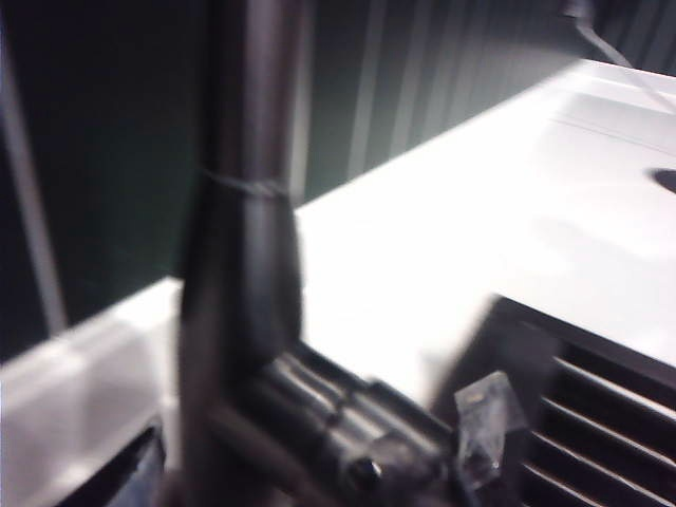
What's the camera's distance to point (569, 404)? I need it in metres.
Roughly 0.263 m.
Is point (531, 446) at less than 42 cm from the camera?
Yep.
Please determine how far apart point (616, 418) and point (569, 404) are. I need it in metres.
It's about 0.029 m.
